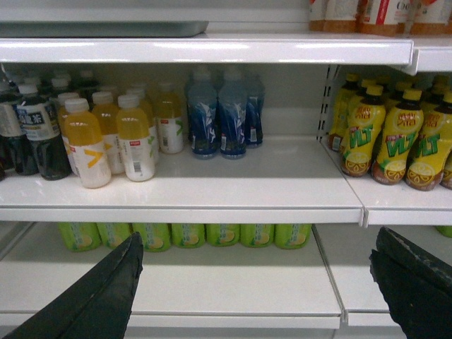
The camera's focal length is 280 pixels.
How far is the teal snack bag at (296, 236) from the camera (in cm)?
79.9
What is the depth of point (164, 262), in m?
0.772
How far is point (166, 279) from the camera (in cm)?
72.6
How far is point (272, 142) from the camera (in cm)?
83.3
